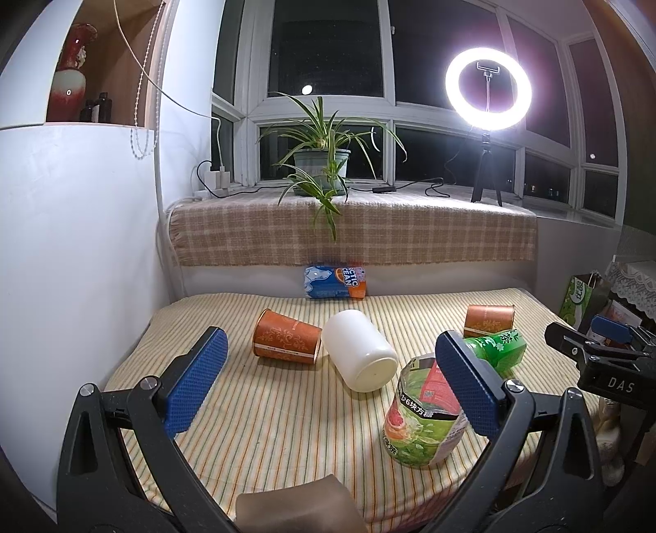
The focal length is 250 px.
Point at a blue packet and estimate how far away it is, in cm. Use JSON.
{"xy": [334, 282], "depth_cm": 49.5}
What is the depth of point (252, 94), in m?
1.02
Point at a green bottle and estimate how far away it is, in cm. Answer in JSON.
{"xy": [496, 349], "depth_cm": 26.4}
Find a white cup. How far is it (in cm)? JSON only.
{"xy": [360, 356], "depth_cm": 26.8}
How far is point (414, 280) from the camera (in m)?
0.55
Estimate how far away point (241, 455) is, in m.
0.19
